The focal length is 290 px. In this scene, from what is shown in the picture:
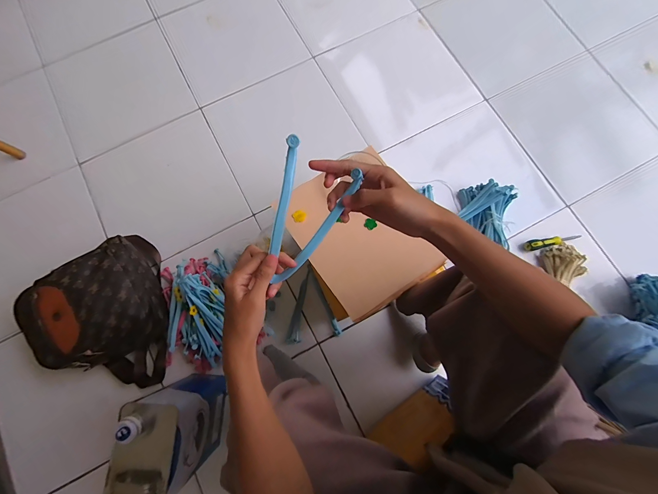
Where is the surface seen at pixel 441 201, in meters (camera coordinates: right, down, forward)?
(0.322, -0.130, 0.838)

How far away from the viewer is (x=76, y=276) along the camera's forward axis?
63.6 centimetres

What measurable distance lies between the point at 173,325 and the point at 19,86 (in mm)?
979

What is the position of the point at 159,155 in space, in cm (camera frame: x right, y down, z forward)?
(-52.1, -28.0, 89.4)

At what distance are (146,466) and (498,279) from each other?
2.053 ft

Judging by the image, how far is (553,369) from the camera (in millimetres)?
331

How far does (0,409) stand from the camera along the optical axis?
72.3 centimetres

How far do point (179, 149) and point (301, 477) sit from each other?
3.016 feet

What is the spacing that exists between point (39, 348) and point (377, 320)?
76.8cm

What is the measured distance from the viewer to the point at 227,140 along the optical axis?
0.920m

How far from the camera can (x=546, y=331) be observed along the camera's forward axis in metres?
0.318

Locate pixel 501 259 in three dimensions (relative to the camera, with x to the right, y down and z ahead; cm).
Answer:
(18.5, 1.4, 31.3)

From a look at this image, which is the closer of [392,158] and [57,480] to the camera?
[57,480]

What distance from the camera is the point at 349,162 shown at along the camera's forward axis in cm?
31.9

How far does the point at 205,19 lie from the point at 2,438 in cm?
130.9

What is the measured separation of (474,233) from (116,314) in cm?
72.3

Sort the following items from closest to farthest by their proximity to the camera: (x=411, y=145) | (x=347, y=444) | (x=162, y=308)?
(x=347, y=444), (x=162, y=308), (x=411, y=145)

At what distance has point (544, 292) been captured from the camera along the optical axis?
1.001 feet

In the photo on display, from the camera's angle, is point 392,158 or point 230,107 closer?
point 230,107

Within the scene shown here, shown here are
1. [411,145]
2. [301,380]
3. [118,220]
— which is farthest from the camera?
[411,145]

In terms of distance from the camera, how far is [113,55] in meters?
0.909

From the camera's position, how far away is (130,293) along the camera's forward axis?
2.175 feet
